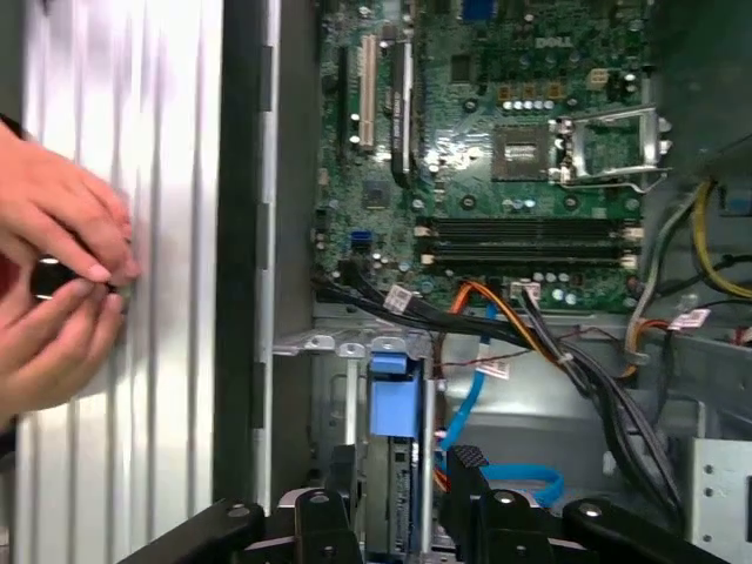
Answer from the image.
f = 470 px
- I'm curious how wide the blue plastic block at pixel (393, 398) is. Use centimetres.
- 2 centimetres
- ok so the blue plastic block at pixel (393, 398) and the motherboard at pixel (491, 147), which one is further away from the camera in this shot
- The motherboard
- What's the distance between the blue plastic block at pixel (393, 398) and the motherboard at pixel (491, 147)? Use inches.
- 9 inches
